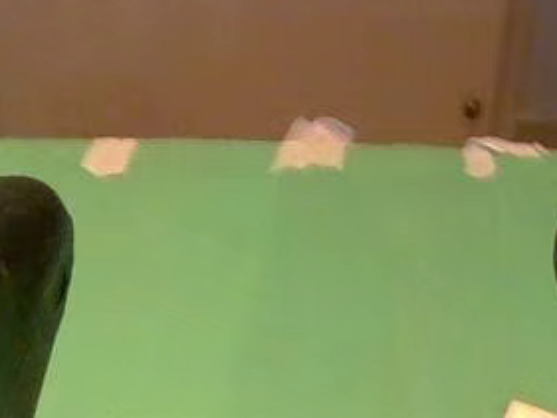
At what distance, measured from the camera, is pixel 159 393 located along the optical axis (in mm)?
381

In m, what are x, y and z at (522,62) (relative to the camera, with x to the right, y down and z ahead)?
(0.339, -0.205, 1.122)

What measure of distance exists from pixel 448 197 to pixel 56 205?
418 millimetres

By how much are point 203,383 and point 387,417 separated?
0.087m

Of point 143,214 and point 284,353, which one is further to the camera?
point 143,214

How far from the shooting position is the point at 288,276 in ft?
1.451

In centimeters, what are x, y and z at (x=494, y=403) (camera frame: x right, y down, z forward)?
(9.5, 8.6, 36.3)

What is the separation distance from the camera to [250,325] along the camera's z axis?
41.3cm

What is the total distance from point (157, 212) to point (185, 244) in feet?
0.124

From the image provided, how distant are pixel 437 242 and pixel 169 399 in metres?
0.177

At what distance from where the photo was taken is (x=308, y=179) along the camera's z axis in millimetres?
516

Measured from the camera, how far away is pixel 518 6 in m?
1.068

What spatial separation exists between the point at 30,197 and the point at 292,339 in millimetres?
320

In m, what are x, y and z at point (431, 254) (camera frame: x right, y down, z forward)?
(0.084, 0.025, 0.451)

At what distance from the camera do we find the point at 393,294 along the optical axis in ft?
1.398

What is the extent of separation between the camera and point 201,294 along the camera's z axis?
434 mm

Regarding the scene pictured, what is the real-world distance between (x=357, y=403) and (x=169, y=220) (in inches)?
6.93

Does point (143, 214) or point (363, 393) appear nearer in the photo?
point (363, 393)

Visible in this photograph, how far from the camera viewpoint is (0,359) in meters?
0.077

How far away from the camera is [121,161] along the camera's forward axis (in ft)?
1.789
